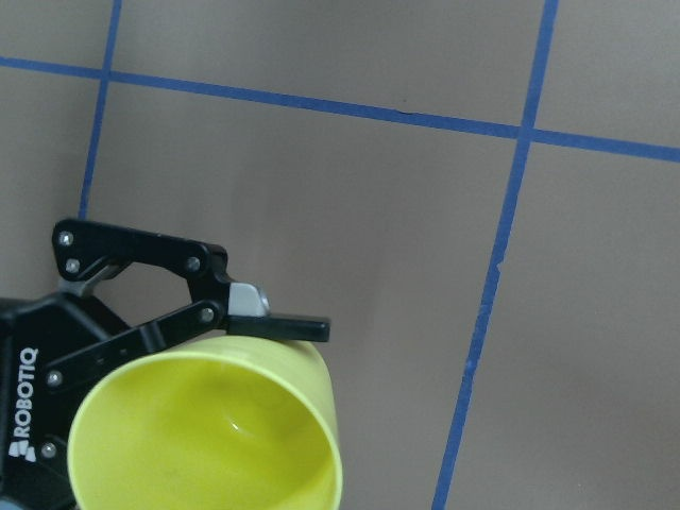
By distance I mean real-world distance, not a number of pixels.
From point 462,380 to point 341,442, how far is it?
11.7 cm

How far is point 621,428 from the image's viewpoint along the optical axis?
0.359 meters

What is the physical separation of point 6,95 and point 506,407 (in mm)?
575

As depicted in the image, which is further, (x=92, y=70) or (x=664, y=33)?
(x=92, y=70)

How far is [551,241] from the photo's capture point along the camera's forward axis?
1.218ft

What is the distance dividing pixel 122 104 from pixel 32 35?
13.7 cm

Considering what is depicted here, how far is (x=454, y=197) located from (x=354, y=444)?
0.730 feet

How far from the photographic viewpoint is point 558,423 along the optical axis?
371 mm

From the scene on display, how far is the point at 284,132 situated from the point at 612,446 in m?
0.360

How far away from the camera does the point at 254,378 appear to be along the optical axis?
7.95 inches

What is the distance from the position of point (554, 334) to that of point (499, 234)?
0.086 m

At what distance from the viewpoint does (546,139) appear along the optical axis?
14.64 inches

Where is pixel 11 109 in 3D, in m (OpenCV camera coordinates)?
(-0.346, -0.151, 0.513)

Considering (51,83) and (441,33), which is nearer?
(441,33)

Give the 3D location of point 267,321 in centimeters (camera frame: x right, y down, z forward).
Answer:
(-2.8, 2.6, 18.9)

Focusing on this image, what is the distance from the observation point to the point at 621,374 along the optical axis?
0.359 m

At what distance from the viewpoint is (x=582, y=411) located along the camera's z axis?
0.366m

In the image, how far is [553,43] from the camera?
0.370 meters

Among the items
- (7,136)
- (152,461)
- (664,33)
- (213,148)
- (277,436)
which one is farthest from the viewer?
(7,136)

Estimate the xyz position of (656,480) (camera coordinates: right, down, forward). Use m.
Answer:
(0.229, 0.165, 0.353)

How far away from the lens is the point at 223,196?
446mm

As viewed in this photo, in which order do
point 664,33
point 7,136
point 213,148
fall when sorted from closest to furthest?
point 664,33
point 213,148
point 7,136

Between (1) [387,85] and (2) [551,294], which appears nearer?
(2) [551,294]
